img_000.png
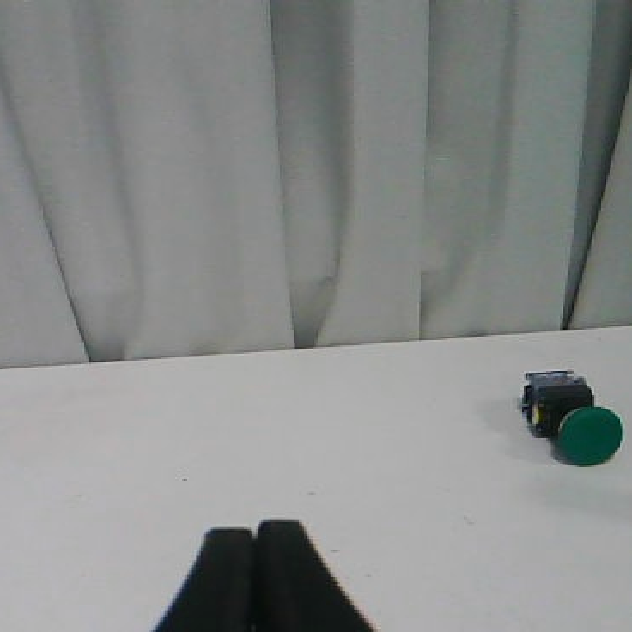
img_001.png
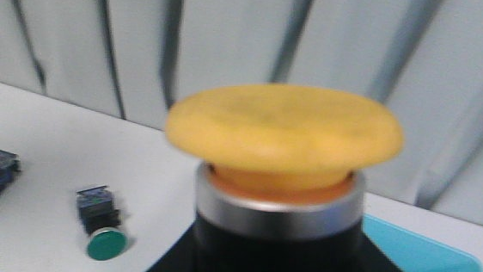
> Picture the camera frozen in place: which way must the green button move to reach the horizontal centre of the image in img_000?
left
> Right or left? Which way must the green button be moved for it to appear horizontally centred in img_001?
right
